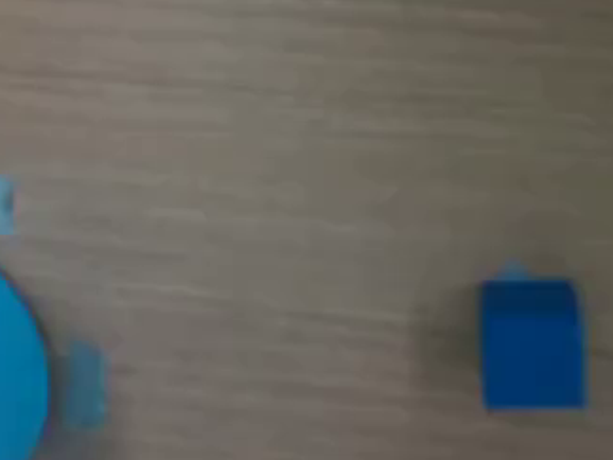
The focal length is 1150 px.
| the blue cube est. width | 2.5 centimeters |
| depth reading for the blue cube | 28.7 centimeters |
